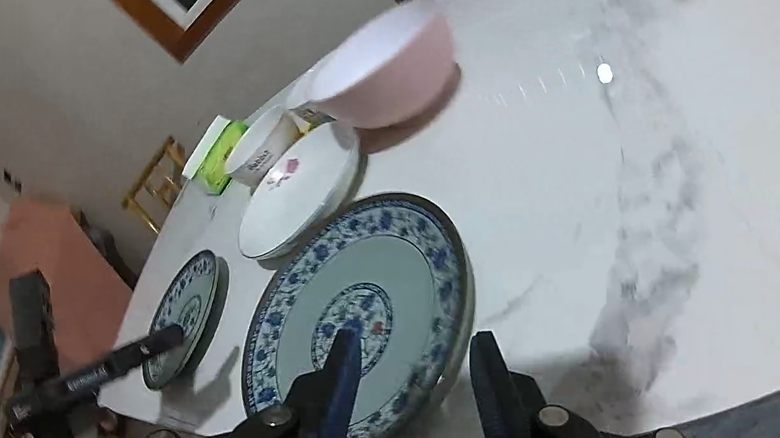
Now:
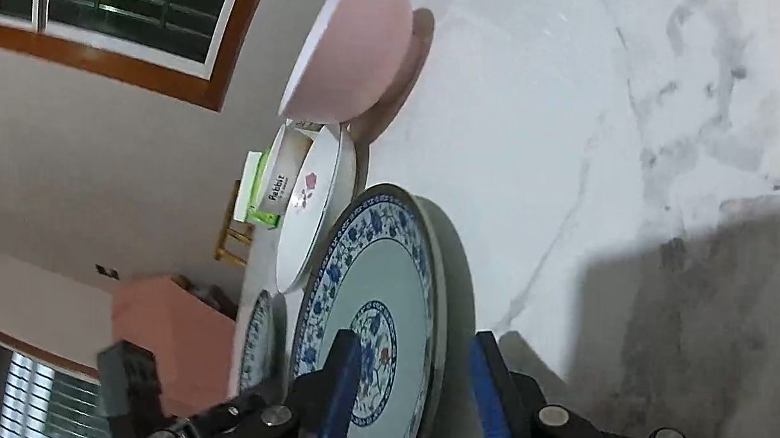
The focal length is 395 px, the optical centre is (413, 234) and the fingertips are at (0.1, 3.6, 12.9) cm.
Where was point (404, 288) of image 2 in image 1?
[410, 278]
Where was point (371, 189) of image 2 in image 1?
[391, 194]
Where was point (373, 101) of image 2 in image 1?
[390, 122]
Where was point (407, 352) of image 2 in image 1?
[406, 329]
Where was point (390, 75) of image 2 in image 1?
[412, 108]
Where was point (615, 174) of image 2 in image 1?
[600, 236]
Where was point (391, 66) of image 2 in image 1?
[417, 101]
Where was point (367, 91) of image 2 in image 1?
[390, 113]
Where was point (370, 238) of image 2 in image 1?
[373, 232]
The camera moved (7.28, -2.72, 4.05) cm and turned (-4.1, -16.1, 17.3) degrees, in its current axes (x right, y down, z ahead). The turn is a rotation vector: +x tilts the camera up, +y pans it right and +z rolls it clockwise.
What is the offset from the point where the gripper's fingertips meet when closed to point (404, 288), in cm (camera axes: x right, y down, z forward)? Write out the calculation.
Same point in image 1: (410, 278)
Lens distortion: small
With the camera's turn undone = (410, 278) rotated by (4.1, 16.1, -17.3) degrees = (531, 233)
Shift in x = 531 - 404 = 127 px
Pixels from centre = 531 - 413 = 118 px
Depth = (focal length * move right - pixels from centre * move ahead) / shift = (395 * 7.28 - 118 * 4.05) / 127 = (2875.6 - 477.9) / 127 = 2397.7 / 127 = 18.9 cm
Right of the camera = (x - centre x) * depth / focal length = (404 - 413) * 18.9 / 395 = -0.4 cm
Down from the camera = (y - centre y) * depth / focal length = (288 - 234) * 18.9 / 395 = 2.6 cm
From the fingertips = (right, down, depth) - fingertips = (-0.4, 2.6, 18.9) - (0.1, 3.6, 12.9) = (-0.5, -1.0, 6.0) cm
Between the fingers? no
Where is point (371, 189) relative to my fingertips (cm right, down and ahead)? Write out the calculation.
Same point in image 1: (391, 194)
Lens distortion: small
With the camera's turn undone = (391, 194) rotated by (4.1, 16.1, -17.3) degrees = (486, 156)
Shift in x = 486 - 371 = 115 px
Pixels from centre = 486 - 413 = 73 px
Depth = (focal length * move right - pixels from centre * move ahead) / shift = (395 * 7.28 - 73 * 4.05) / 115 = (2875.6 - 295.65) / 115 = 2579.95 / 115 = 22.4 cm
Right of the camera = (x - centre x) * depth / focal length = (371 - 413) * 22.4 / 395 = -2.4 cm
Down from the camera = (y - centre y) * depth / focal length = (189 - 234) * 22.4 / 395 = -2.6 cm
From the fingertips = (right, down, depth) - fingertips = (-2.4, -2.6, 22.4) - (0.1, 3.6, 12.9) = (-2.5, -6.2, 9.5) cm
Between the fingers? no
